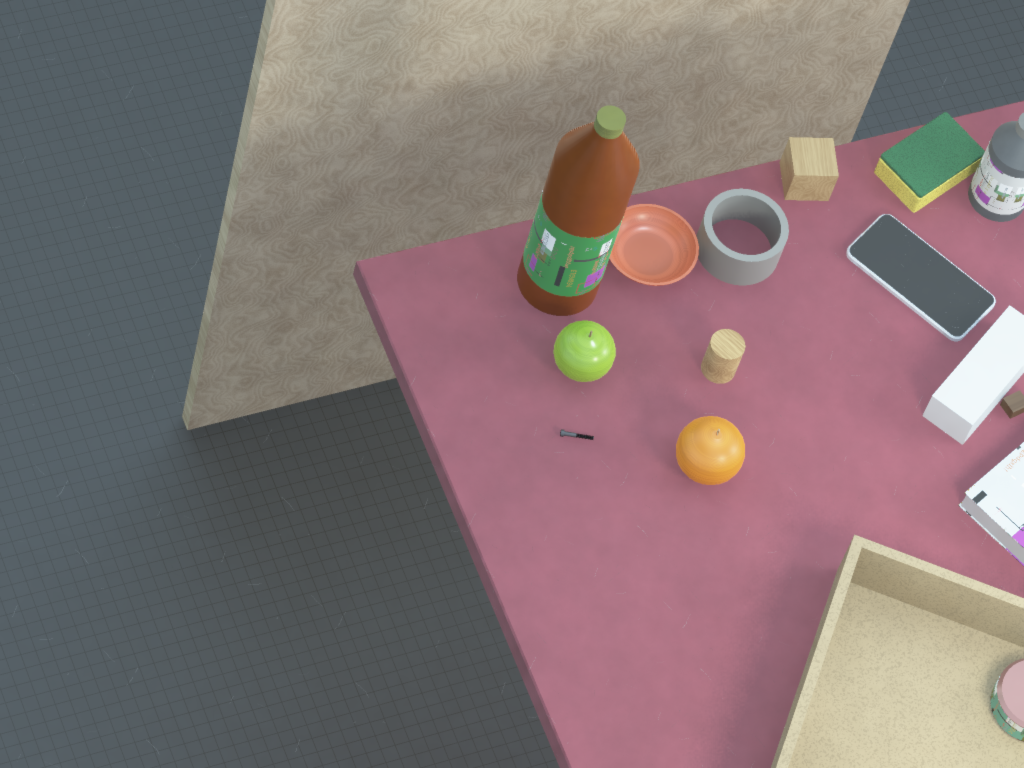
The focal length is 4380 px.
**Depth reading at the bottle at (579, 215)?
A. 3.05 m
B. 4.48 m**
B.

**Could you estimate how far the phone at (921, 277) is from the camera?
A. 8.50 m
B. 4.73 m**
B.

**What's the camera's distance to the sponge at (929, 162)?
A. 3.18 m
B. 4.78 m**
B.

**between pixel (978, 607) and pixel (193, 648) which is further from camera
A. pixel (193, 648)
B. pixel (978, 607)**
A.

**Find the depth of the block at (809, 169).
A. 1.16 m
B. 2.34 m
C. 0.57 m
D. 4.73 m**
D.

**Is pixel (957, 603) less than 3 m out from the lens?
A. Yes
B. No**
B.

